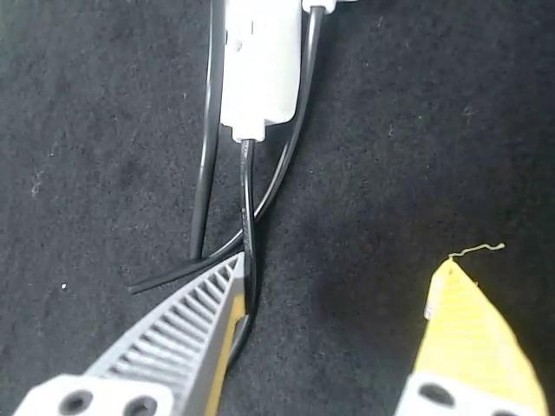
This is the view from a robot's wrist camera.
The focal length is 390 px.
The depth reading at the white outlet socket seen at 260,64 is 135 millimetres.
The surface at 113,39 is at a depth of 188 millimetres.
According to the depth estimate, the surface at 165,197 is 168 millimetres from the camera.
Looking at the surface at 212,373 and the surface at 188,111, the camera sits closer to the surface at 212,373.
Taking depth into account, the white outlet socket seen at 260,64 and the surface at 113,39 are 94 millimetres apart.
